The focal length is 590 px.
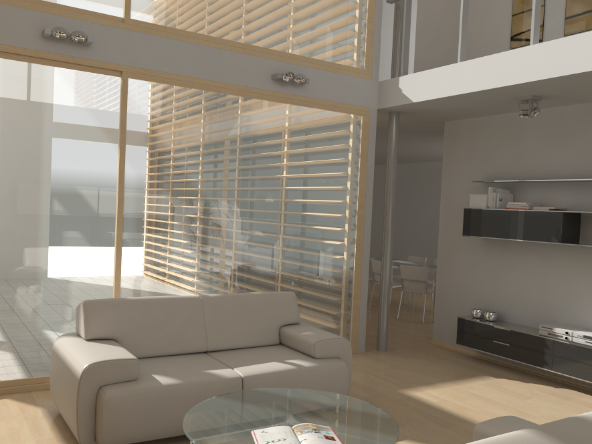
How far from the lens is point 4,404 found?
4463 millimetres

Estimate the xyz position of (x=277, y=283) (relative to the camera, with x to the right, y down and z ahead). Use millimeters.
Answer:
(-187, 614, 5945)

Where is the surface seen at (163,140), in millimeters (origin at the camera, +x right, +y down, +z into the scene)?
(-1166, -716, 5270)

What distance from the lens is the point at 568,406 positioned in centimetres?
495

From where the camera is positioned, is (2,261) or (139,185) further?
(139,185)

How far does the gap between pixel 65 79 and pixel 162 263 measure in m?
1.72

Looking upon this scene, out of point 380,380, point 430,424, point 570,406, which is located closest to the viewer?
point 430,424

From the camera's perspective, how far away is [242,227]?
5.71 metres

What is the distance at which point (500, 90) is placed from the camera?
5261 millimetres

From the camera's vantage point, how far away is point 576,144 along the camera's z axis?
567 cm

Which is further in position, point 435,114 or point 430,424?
point 435,114

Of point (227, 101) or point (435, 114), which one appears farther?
point (435, 114)

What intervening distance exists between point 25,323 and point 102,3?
268 cm

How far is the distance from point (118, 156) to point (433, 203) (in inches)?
340

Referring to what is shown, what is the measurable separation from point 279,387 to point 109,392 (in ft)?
3.83

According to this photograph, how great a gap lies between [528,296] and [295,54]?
3435 mm

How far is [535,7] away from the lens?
193 inches

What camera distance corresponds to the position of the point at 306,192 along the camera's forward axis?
608 centimetres

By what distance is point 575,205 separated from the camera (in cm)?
566

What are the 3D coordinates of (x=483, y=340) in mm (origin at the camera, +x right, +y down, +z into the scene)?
(1976, 1241, 6172)

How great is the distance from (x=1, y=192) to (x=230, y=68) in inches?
88.7

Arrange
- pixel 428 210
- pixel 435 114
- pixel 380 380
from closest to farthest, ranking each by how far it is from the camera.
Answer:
pixel 380 380 < pixel 435 114 < pixel 428 210

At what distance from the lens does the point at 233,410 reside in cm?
344
